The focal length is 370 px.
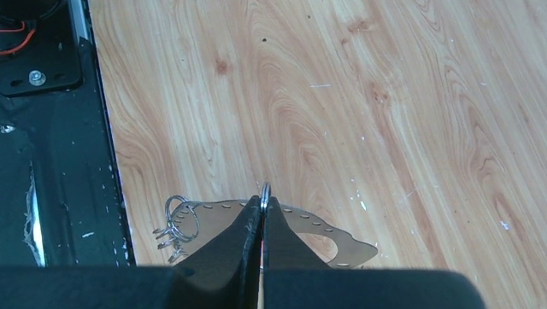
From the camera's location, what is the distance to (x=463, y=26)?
449mm

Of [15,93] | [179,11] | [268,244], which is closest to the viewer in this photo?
[268,244]

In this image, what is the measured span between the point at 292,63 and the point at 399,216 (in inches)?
7.52

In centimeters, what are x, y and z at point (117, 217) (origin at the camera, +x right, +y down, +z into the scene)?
(-13.3, 5.4, 31.5)

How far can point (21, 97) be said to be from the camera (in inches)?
13.04

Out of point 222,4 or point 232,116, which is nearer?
point 232,116

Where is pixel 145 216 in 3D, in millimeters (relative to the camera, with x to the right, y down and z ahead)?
(-110, 54, 319)

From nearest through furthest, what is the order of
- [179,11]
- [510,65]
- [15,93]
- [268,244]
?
1. [268,244]
2. [15,93]
3. [179,11]
4. [510,65]

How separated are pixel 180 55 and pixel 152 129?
0.085 m

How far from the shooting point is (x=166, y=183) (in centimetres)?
33.1

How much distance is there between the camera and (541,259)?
0.364m

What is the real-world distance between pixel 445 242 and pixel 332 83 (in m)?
0.197

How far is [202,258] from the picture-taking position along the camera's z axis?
8.5 cm

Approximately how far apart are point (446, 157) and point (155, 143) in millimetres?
296

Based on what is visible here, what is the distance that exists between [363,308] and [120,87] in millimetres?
366

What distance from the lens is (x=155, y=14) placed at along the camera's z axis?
0.385 meters

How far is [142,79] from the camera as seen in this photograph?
35.9 centimetres

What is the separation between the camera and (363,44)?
0.415 meters

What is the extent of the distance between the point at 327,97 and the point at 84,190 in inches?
9.74

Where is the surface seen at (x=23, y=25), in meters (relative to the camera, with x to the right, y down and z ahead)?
(-0.234, -0.121, 0.345)

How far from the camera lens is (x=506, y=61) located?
0.442 meters

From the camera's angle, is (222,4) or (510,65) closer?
(222,4)
